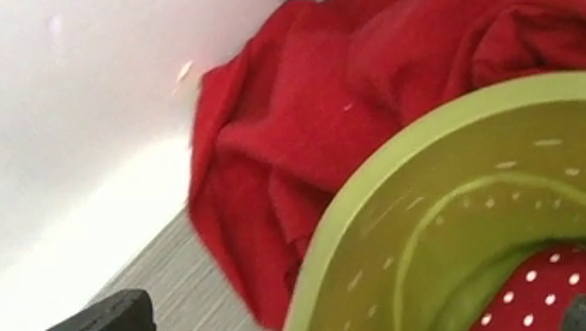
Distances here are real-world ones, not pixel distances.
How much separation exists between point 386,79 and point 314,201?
0.237ft

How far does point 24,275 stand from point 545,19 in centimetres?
29.9

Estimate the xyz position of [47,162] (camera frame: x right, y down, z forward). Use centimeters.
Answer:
(-11.6, -0.1, 36.5)

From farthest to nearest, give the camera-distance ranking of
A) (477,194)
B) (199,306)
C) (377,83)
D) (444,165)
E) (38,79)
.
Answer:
(199,306) > (38,79) > (377,83) > (477,194) > (444,165)

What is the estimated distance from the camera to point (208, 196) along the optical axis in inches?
15.26

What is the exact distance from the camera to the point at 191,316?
1.276 feet

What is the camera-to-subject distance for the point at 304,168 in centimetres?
32.6

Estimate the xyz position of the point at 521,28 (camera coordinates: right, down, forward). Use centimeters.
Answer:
(7.6, -4.5, 24.3)

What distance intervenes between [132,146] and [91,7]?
0.095 metres

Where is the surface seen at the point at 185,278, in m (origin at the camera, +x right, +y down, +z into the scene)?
(-0.056, 0.060, 0.397)

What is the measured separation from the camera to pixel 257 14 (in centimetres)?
40.5

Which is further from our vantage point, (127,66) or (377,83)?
(127,66)

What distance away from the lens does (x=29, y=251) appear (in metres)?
0.398

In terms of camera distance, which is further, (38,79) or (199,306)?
(199,306)

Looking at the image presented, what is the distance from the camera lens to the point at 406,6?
0.947ft

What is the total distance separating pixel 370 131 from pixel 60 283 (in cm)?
20.6

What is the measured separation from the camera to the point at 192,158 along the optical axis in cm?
39.5

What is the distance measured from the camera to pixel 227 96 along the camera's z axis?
0.391m

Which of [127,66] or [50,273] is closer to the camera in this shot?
[127,66]

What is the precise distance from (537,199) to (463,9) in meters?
0.073

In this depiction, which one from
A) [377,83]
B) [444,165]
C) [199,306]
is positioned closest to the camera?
[444,165]

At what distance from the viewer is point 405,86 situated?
0.280 m

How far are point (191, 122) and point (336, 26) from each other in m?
0.100
